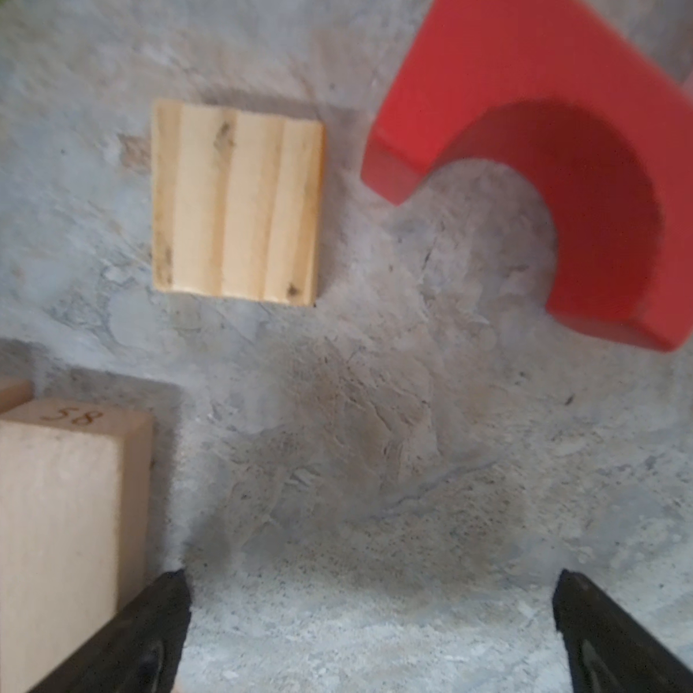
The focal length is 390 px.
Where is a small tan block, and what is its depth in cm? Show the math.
Pixel: (236, 162)
Edges: (153, 197), (318, 207)
Apparent size = sqrt((318 - 153)^2 + (207 - 197)^2) = 165 px
Real size ≈ 2.9 cm
Distance from the camera = focal length * real size / apparent size = 390 * 2.9 / 165 = 6.9 cm
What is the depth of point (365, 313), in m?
0.090
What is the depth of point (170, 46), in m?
0.076
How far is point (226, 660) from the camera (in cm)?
10.7
